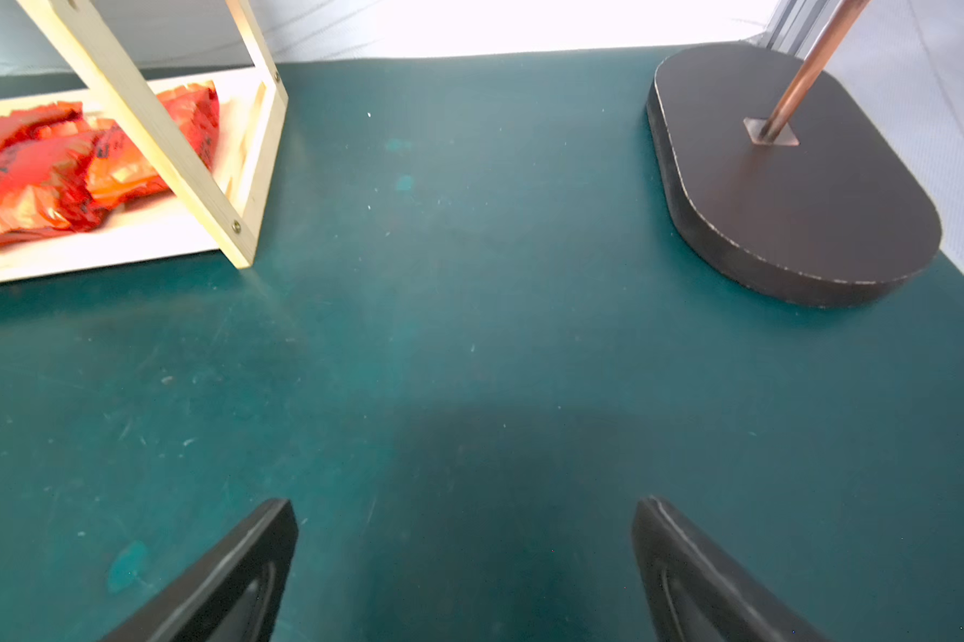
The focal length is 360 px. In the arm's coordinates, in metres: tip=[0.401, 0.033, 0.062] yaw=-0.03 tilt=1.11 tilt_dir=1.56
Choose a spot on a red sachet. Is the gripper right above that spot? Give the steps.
Red sachet: at (29, 198)
Spot straight below the gripper: (462, 547)
Offset right in the picture ≈ -0.234 m
Offset up in the picture ≈ 0.148 m
Picture right, in the arm's axes = (cos(yaw), sin(yaw)) = (cos(-0.03), sin(-0.03)) = (1.000, -0.030)
Picture up, in the arm's axes = (-sin(yaw), cos(yaw)) = (0.030, 1.000)
Move = offset right * picture right + offset up * picture up = -0.234 * (1.000, -0.030) + 0.148 * (0.030, 1.000) = (-0.230, 0.155) m
New position = tip + move = (0.401, 0.033) + (-0.230, 0.155) = (0.171, 0.188) m
Distance to move = sqrt((-0.230)^2 + 0.155^2) = 0.277 m
Lined up (within 0.02 m)? 0.277 >= 0.02, so no
